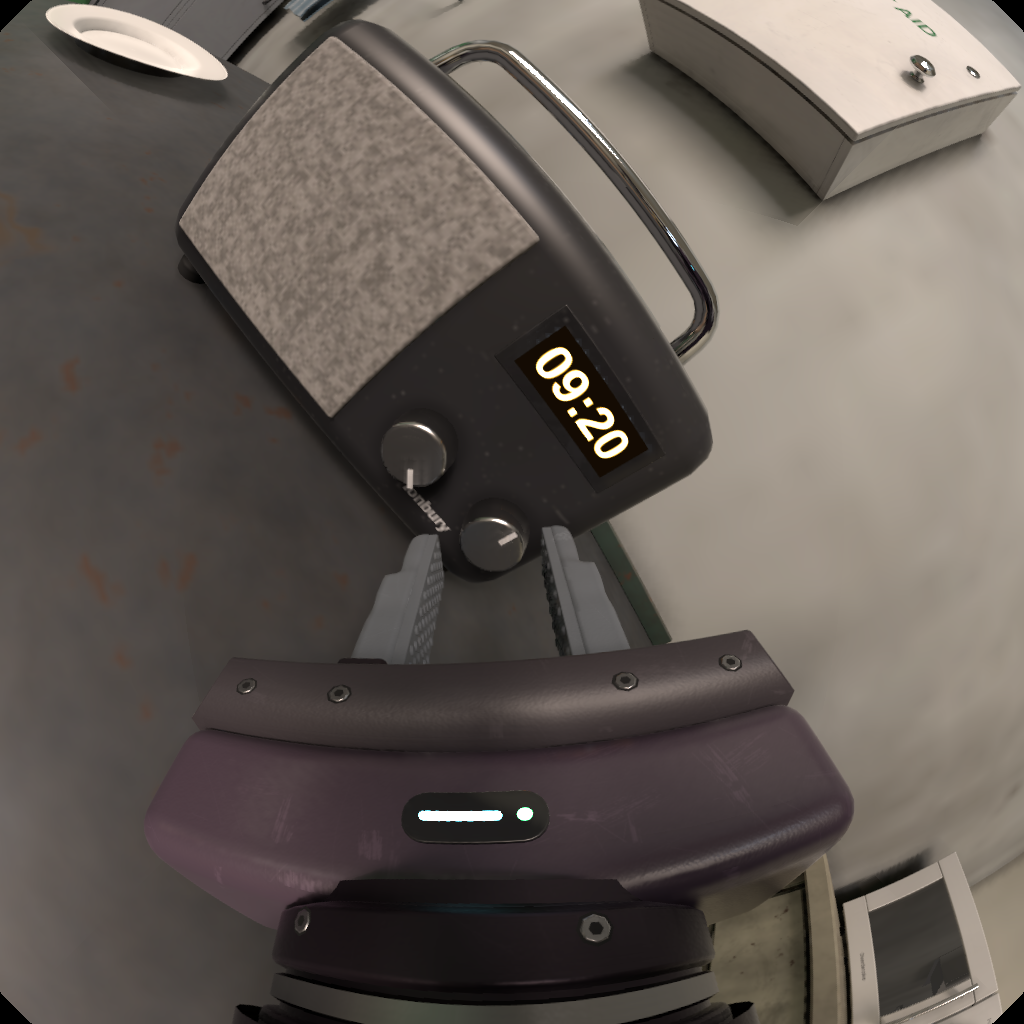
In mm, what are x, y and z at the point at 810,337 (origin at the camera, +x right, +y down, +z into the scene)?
(348, -204, 379)

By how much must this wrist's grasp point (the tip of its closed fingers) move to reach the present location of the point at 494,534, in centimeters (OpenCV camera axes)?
(0.1, -0.7, 0.0)

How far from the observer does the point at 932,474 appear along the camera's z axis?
33.9 cm

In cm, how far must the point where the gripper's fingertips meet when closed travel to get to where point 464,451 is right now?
4.1

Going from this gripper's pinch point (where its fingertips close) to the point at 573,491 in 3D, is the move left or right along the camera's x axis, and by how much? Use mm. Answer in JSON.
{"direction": "right", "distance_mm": 32}

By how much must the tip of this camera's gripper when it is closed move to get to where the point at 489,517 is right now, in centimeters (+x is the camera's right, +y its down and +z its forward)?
(-0.1, -1.4, -0.3)

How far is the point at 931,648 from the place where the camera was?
359 millimetres

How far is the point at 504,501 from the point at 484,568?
0.094 ft

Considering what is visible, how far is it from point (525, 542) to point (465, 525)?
25 millimetres

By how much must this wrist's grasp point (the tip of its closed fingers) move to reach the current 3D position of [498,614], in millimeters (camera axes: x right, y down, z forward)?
(0, 46, 86)

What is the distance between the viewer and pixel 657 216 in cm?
13.7

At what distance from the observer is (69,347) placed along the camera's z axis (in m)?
0.086

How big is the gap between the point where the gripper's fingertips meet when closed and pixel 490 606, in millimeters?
93

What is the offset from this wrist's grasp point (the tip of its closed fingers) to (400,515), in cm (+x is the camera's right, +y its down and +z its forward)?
(-4.3, -1.4, 2.5)

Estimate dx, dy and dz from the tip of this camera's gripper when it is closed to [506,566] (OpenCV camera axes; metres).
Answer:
(0.006, 0.006, 0.007)

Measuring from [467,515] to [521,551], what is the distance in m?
0.026

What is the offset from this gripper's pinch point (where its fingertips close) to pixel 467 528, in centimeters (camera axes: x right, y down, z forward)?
(-0.9, -1.0, 0.0)

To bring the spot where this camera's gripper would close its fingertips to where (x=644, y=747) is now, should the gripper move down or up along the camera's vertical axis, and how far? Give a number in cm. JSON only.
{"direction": "down", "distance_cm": 1.8}

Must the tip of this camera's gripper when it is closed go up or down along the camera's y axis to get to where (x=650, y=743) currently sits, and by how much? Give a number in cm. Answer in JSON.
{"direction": "down", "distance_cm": 1.8}

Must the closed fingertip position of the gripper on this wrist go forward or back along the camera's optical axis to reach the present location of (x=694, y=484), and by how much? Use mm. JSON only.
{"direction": "forward", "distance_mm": 302}
